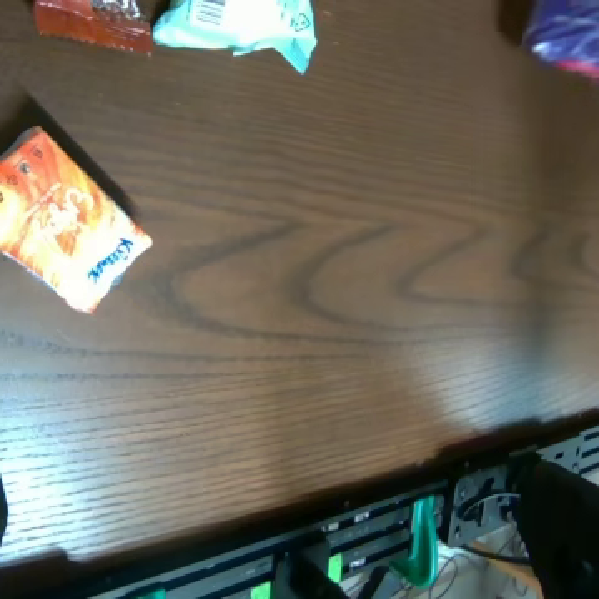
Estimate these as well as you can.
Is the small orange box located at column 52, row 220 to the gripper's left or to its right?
Left
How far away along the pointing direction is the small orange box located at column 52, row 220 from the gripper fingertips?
158mm
